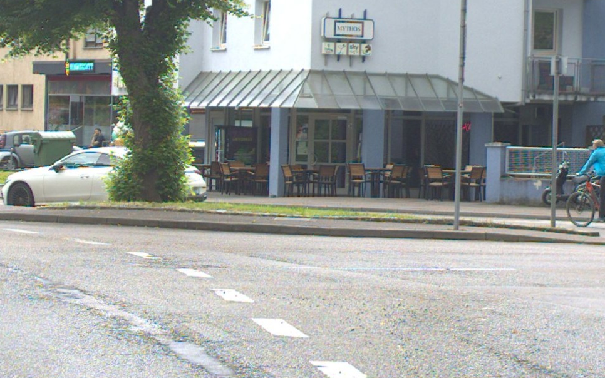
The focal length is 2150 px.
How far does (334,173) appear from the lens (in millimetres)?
61536

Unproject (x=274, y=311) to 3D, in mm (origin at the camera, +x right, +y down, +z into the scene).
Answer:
(-234, 1001, 17687)

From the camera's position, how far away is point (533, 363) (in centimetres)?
1451

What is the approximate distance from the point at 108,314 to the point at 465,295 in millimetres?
4640

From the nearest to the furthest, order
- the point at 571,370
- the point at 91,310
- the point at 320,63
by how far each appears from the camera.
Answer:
the point at 571,370 → the point at 91,310 → the point at 320,63

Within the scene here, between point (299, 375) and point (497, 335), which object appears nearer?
point (299, 375)

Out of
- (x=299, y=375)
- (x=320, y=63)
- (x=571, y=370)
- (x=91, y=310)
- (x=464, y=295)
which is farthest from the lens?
(x=320, y=63)

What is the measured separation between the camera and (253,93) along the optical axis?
2299 inches

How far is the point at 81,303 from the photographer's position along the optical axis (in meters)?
17.9

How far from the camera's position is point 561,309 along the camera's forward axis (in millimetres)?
19026

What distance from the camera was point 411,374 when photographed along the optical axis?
44.1ft

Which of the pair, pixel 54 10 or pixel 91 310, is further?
pixel 54 10

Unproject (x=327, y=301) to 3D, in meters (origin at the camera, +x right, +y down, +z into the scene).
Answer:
(0.22, 0.98, 18.92)

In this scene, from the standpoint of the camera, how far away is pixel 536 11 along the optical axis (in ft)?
191

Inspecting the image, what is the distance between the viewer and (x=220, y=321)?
16624 millimetres

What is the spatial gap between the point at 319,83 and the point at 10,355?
4261 centimetres

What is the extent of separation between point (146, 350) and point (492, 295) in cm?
674

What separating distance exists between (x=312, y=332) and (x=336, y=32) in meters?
40.7

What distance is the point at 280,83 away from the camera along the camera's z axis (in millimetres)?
58351

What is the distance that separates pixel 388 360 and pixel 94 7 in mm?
24768

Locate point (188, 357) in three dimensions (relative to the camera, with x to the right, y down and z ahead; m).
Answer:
(-0.74, 1.09, 13.97)

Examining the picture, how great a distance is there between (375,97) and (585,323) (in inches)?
1519
